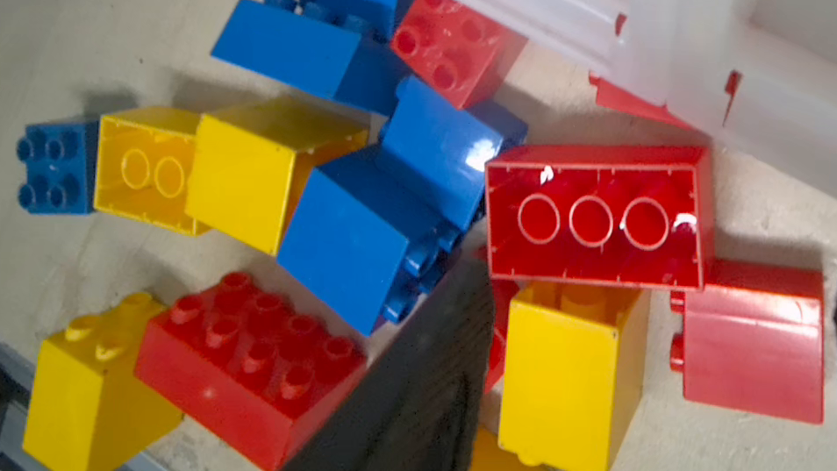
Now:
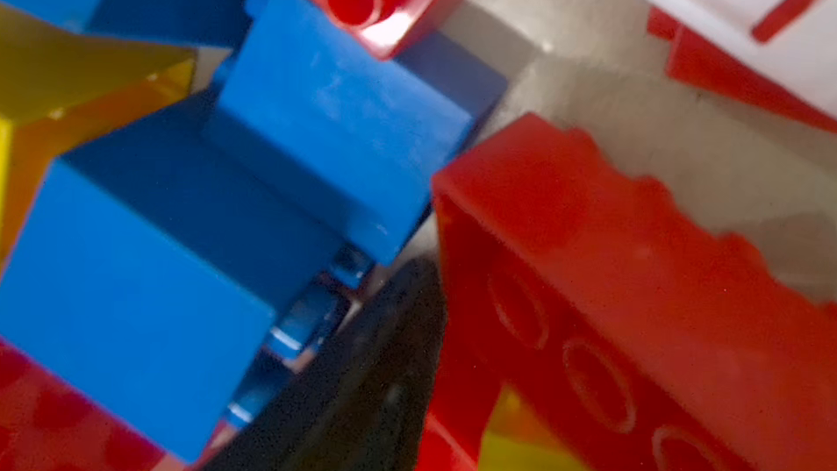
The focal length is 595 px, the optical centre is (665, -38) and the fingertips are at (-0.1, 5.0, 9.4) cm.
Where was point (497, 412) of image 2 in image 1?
[519, 294]
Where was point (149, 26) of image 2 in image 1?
[355, 100]
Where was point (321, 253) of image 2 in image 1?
[431, 222]
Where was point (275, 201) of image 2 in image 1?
[409, 195]
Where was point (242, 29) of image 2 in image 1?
[394, 105]
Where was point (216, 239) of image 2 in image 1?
[381, 207]
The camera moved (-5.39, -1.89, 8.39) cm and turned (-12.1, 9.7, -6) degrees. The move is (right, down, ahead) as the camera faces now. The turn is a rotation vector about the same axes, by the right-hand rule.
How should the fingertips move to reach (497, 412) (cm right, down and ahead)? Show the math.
In image 1: (519, 294)
Lens distortion: small
Without the rotation = (519, 294) rotated by (12.1, -9.7, 6) degrees = (397, 138)
Disparity in y = 138 - 412 = -274 px
Pixels from centre = 138 - (-38) = 176 px
Depth = (focal length × move down - pixels from centre × move ahead) / disparity = (595 × (-1.89) - 176 × 8.39) / (-274) = (-1124.55 - 1476.64) / (-274) = -2601.19 / (-274) = 9.5 cm
Right of the camera ≈ -2.7 cm
Down from the camera ≈ 6.7 cm
Offset = (right, down, depth) - fingertips = (-2.7, 6.7, 9.5) - (-0.1, 5.0, 9.4) = (-2.6, 1.7, 0.1) cm
Would closing now pinch that exact spot? maybe
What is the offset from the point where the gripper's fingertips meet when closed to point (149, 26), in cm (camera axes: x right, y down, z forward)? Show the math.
In image 1: (355, 100)
Lens distortion: small, but non-square pixels can throw off triangulation
Depth ≈ 9.0 cm
Right of the camera = (x - centre x) × depth / focal length = (149 - 665) × 9.0 / 595 = -7.8 cm
Down from the camera = (y - centre y) × depth / focal length = (26 - (-38)) × 9.0 / 595 = 1.0 cm
Offset = (right, down, depth) - fingertips = (-7.8, 1.0, 9.0) - (-0.1, 5.0, 9.4) = (-7.7, -4.0, -0.4) cm
Would closing now pinch that exact spot? no
